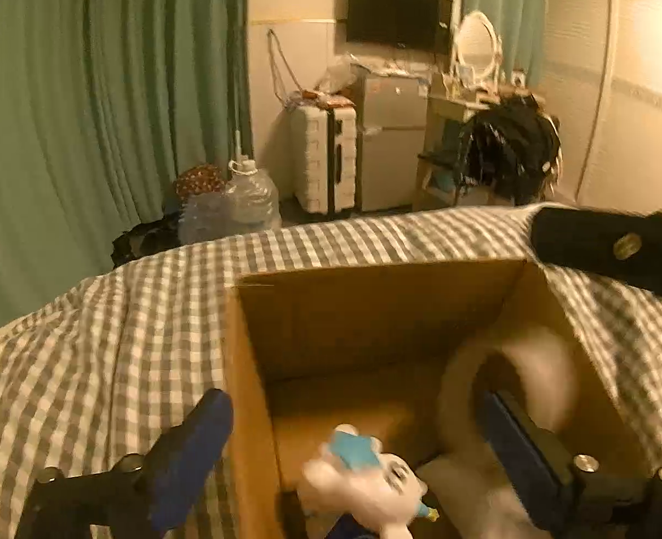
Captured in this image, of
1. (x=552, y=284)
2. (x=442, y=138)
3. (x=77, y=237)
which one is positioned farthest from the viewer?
(x=442, y=138)

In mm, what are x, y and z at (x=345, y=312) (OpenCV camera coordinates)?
(8, 25, 196)

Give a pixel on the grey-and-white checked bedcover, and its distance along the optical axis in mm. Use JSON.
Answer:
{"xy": [96, 342], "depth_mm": 237}

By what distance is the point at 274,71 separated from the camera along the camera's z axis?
1697mm

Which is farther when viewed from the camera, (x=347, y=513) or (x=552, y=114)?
(x=552, y=114)

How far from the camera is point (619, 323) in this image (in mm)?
245

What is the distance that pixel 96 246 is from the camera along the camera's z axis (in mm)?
1369

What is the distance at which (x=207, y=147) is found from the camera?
6.368 ft

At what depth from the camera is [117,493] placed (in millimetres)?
54

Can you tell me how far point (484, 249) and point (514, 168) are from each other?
1013mm

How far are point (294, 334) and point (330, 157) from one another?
5.181ft

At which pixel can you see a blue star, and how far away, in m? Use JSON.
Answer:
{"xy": [354, 450], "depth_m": 0.154}

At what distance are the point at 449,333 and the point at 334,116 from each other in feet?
5.012

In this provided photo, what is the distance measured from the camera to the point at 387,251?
0.363 metres

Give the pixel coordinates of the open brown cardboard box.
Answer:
[255,419]

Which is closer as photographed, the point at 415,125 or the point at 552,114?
the point at 415,125

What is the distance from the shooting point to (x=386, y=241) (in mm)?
378

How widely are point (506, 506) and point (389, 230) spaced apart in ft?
1.054

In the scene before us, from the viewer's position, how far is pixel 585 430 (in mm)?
136

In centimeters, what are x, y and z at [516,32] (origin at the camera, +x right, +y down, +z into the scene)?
(134.4, -186.8, 181.1)
